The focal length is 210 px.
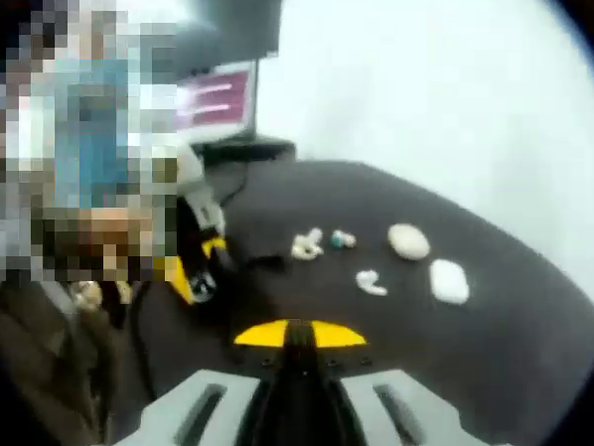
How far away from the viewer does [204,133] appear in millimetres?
616

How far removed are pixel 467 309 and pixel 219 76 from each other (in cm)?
92.7

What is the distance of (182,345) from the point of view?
122 millimetres

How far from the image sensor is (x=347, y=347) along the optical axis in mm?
78

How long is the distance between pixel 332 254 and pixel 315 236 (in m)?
0.030

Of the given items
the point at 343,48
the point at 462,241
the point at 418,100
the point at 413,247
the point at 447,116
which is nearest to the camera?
the point at 413,247

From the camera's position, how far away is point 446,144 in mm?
458

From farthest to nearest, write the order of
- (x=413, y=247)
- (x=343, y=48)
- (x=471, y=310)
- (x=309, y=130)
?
(x=309, y=130) > (x=343, y=48) > (x=413, y=247) > (x=471, y=310)

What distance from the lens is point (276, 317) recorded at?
0.517ft

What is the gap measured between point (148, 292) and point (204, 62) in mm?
802

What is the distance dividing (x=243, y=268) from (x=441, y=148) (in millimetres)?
605

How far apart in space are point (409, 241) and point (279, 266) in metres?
0.156

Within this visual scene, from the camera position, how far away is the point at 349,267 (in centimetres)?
21.9

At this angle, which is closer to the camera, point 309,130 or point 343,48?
point 343,48

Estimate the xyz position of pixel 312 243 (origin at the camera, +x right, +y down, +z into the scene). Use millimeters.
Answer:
(18, 24, 246)

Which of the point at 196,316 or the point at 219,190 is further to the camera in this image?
the point at 219,190

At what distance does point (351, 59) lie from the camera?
26.73 inches

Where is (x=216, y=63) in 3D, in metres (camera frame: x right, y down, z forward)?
(-0.294, -0.578, 0.555)

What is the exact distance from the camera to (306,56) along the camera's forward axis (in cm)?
95.8

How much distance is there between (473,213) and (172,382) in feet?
2.197

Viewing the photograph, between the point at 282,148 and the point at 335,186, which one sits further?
the point at 282,148

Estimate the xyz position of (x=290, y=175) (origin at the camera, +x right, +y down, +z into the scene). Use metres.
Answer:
(-0.018, -0.128, 0.556)

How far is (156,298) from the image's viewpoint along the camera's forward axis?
0.158m
